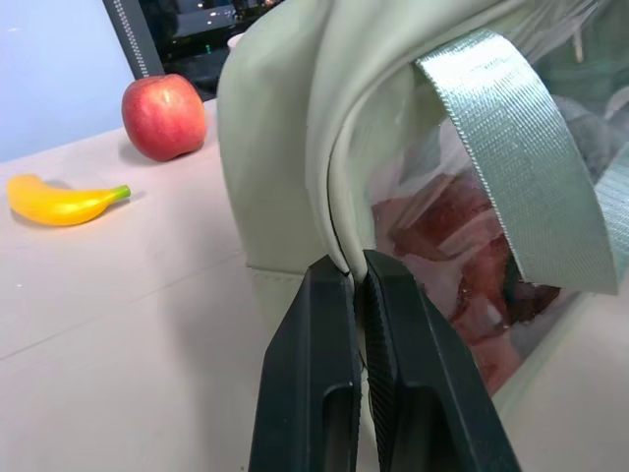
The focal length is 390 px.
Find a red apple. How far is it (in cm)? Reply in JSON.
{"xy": [162, 105], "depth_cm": 39.7}
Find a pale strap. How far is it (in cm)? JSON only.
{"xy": [512, 128], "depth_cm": 8.9}
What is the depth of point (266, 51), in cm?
11.0
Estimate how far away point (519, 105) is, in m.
0.088
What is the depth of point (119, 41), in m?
0.708
